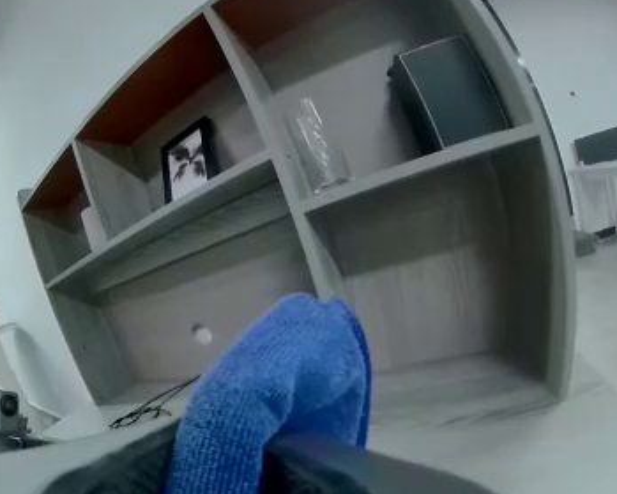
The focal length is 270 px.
1. Say the depth of the surface at (260, 170). Answer in centimeters.
Estimated at 31.2cm.
2. Say the depth of the surface at (276, 438). Answer in centimeters.
Estimated at 7.6cm.
3. Say the depth of the surface at (237, 62). Answer in centimeters.
Estimated at 27.1cm.
4. Say the depth of the surface at (428, 84). Answer in centimeters.
Estimated at 28.0cm.
5. Say the depth of the surface at (13, 112). Answer in centimeters.
Estimated at 61.2cm.
6. Say the depth of the surface at (145, 406). Answer in centimeters.
Estimated at 42.6cm.
7. Depth to the surface at (167, 393), please. Answer in centimeters.
The camera is 47.2cm from the surface at (167, 393).
8. distance from the surface at (237, 62) to the surface at (276, 438)? Answer in centimeters.
Close to 34.0cm.
